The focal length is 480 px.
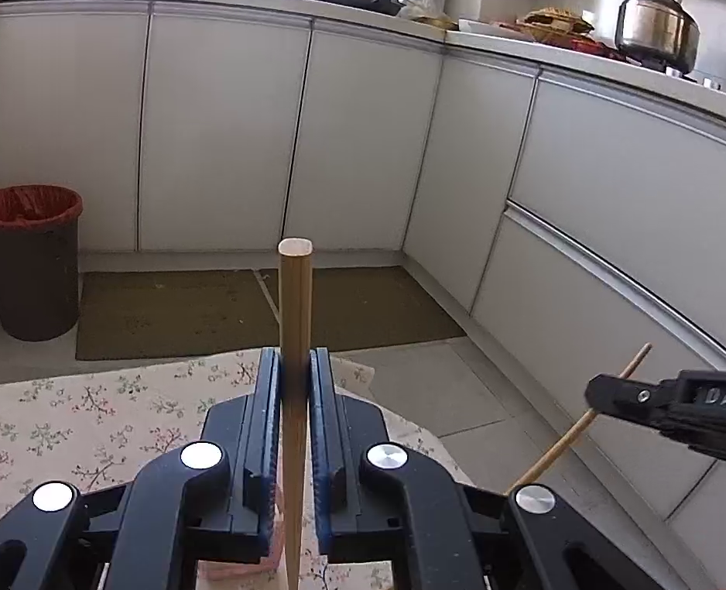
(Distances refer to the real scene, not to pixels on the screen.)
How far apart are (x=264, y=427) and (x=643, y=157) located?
0.883m

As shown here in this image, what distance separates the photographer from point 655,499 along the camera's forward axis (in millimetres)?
723

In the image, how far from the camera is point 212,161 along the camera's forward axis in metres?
1.128

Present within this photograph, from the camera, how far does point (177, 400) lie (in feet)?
1.736

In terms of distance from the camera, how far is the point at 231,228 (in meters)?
1.254

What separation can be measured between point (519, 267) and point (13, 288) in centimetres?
112.7

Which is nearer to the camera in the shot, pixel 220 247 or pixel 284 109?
pixel 284 109

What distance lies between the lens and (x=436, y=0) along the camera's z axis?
4.904ft

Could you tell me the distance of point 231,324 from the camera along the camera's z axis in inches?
44.80

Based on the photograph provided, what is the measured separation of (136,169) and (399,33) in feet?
2.560

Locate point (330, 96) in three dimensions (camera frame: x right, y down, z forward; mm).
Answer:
(-75, -513, 1164)

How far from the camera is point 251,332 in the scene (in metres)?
1.130

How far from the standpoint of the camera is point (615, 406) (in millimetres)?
210

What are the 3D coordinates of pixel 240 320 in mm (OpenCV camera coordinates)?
(-302, 65, 1159)

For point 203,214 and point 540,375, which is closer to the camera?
point 540,375

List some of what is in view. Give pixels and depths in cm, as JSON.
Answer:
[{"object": "table", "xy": [49, 437], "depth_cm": 42.9}, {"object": "wooden chopstick", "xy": [295, 331], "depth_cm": 11.8}, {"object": "pink basket", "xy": [239, 571], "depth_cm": 36.3}]

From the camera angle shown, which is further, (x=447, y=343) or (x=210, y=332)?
(x=447, y=343)

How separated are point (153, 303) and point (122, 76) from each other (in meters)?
0.572
